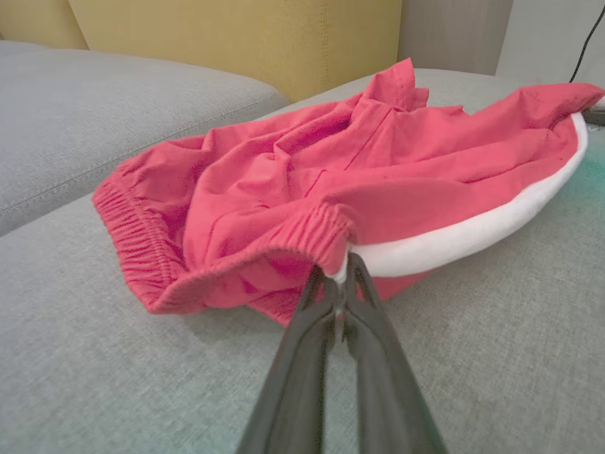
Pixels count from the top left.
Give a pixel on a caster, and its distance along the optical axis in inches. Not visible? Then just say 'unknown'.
unknown
Say whether the elastic waistband at (144,252) is located less than 3.8 inches from the camera that shot this. Answer yes or no. Not visible? Then just say 'unknown'.
No.
